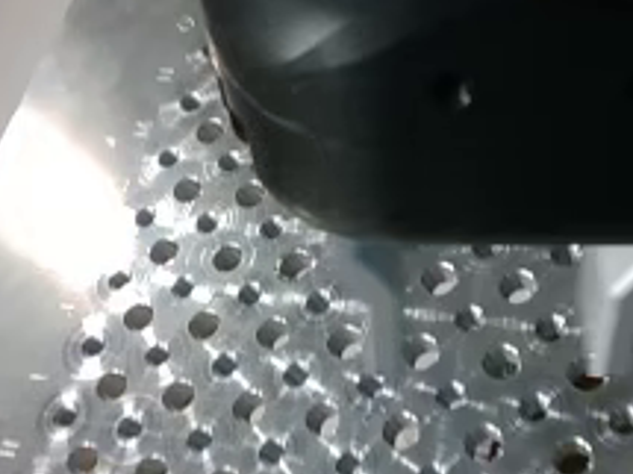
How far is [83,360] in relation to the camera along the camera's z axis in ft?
0.810

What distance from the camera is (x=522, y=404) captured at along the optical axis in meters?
0.199

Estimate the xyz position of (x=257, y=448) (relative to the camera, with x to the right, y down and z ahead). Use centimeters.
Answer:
(-1.4, 5.1, 21.8)

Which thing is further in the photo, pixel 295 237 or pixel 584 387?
pixel 295 237

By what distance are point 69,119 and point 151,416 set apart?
4.26 inches

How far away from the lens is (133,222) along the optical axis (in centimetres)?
26.5

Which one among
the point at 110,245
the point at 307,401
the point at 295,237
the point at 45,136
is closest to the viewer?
the point at 307,401

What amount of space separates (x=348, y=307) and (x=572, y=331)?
0.188ft

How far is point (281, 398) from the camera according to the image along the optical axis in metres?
0.222

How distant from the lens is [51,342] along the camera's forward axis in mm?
254

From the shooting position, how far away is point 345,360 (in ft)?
0.723

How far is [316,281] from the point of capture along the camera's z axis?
23.5cm

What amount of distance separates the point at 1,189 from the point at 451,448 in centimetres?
16.6

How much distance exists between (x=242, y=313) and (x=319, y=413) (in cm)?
3.7

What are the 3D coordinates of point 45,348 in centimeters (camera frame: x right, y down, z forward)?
(-7.3, 3.1, 25.4)

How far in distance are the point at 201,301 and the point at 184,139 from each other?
0.181ft

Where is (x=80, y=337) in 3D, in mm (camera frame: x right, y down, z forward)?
(-63, 27, 251)

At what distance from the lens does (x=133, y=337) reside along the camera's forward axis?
0.245m

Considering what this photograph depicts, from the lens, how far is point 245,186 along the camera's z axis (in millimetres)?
257

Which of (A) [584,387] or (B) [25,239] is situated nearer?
(A) [584,387]

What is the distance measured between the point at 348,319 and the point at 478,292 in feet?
0.111

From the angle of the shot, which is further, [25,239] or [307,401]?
[25,239]

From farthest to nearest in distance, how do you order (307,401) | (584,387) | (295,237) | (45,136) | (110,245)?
(45,136)
(110,245)
(295,237)
(307,401)
(584,387)
